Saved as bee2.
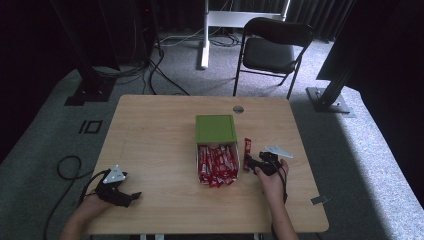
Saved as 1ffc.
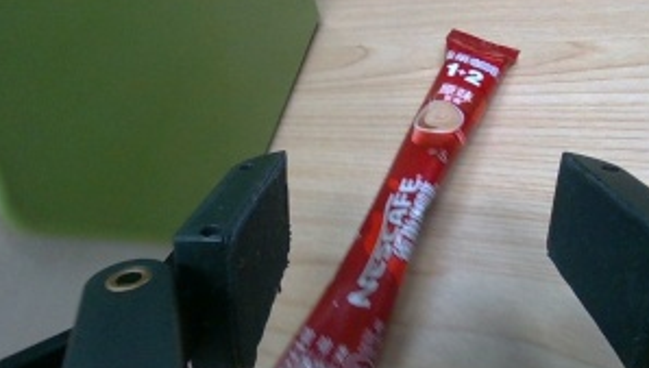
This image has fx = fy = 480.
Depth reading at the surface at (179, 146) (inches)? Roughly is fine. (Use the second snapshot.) 5 in
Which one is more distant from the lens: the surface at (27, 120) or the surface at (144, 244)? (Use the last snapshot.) the surface at (144, 244)
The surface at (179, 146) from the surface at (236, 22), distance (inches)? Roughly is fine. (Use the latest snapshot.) 2 in
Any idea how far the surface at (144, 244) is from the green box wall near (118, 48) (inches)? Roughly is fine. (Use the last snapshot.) 2 in
